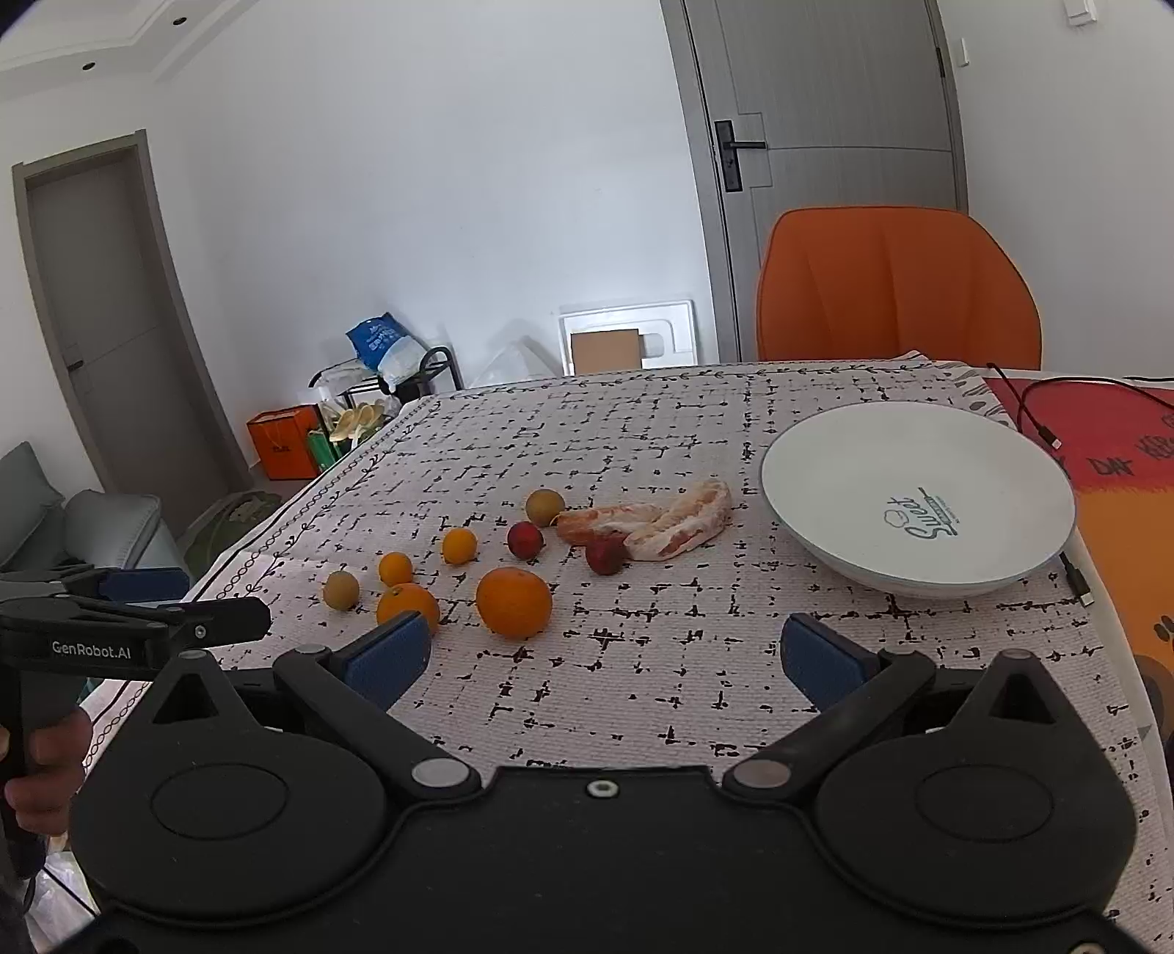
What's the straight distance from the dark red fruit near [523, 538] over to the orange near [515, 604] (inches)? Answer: About 3.0 inches
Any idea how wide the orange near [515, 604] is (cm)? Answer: About 4.3 centimetres
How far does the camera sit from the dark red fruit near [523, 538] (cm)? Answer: About 35.1 centimetres
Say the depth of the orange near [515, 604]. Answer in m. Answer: About 0.281 metres
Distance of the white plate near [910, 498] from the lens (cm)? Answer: About 32.3 centimetres
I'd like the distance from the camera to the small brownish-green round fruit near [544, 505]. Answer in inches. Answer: About 15.0 inches
